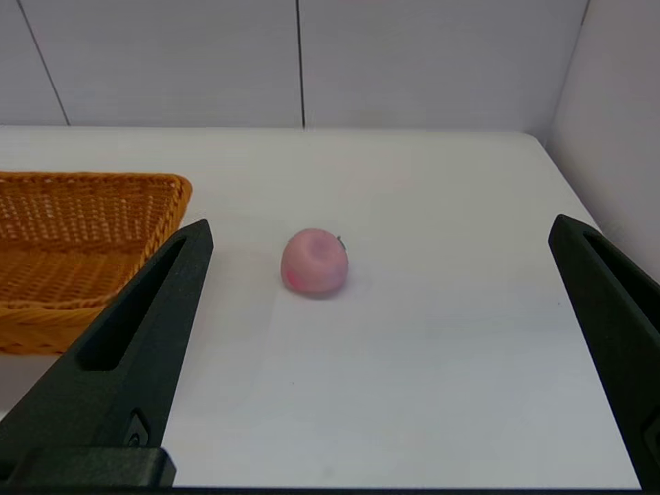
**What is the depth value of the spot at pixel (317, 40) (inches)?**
That's 23.9 inches.

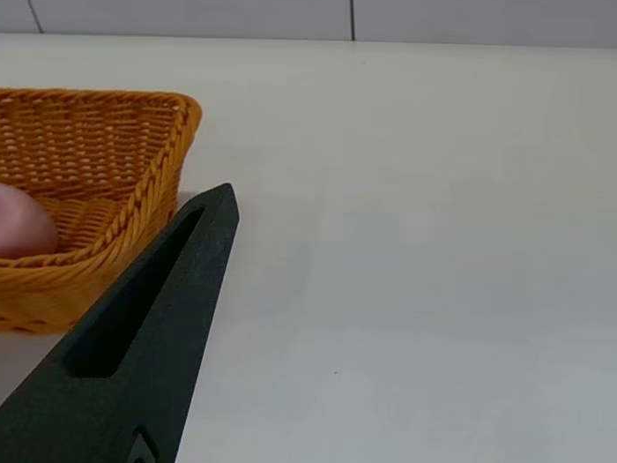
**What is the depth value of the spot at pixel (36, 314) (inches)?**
That's 13.5 inches.

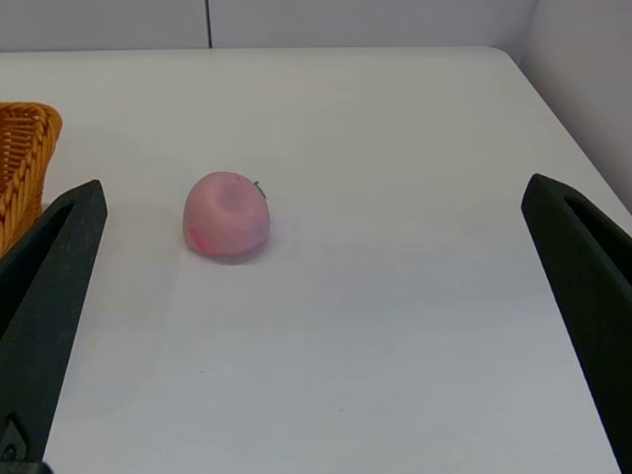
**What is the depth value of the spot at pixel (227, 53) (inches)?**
That's 25.5 inches.

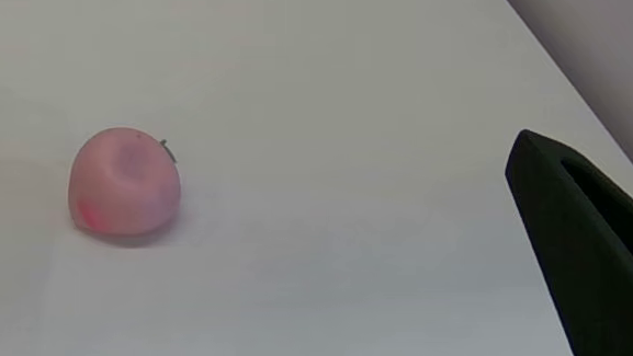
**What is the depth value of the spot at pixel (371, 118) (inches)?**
That's 19.2 inches.

